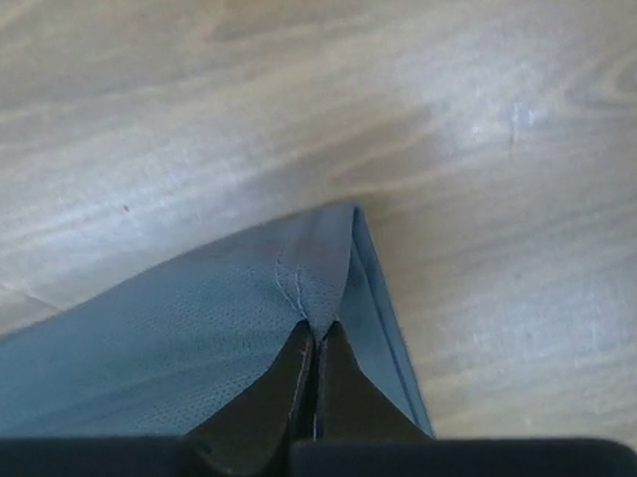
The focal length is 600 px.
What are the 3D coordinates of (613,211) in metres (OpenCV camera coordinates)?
(0.100, -0.009, 0.196)

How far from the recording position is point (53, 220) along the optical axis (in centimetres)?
22.0

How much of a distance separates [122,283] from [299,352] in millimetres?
121

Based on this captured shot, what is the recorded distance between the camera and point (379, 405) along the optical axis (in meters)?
0.091

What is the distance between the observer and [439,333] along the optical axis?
20.9 centimetres

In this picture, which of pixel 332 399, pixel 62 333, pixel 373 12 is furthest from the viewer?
pixel 62 333

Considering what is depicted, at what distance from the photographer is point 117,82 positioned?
210mm

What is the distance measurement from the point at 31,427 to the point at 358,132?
0.552ft

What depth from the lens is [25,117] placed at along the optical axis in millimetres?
216

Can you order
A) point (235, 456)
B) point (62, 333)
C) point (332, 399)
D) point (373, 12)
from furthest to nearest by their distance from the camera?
1. point (62, 333)
2. point (373, 12)
3. point (332, 399)
4. point (235, 456)

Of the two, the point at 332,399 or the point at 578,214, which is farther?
the point at 578,214

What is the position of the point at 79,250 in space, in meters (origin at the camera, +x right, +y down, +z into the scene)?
(-0.087, 0.005, 0.221)

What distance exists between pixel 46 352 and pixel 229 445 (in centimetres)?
17.6

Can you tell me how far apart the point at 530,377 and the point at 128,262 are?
0.151 meters

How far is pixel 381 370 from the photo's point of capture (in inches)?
8.34

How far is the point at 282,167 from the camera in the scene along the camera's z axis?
0.207 meters

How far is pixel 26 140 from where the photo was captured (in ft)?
0.711

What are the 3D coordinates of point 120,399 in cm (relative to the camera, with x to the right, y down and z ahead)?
(-7.4, 6.0, 22.4)

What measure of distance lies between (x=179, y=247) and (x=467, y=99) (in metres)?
0.112

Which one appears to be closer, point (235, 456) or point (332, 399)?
point (235, 456)

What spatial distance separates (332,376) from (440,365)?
0.116m

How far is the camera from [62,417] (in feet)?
0.750

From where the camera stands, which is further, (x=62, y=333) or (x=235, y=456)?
(x=62, y=333)
